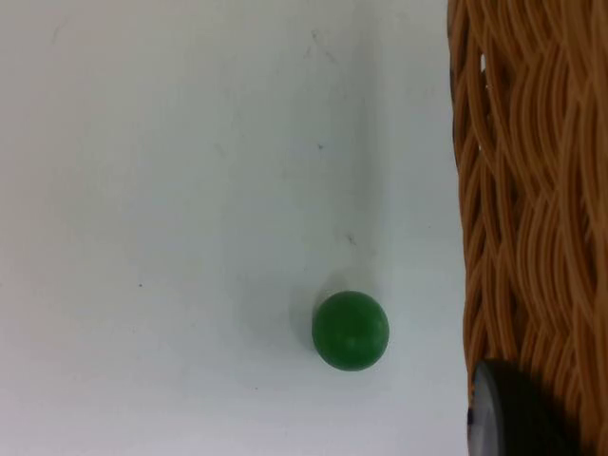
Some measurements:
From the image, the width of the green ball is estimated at four centimetres.
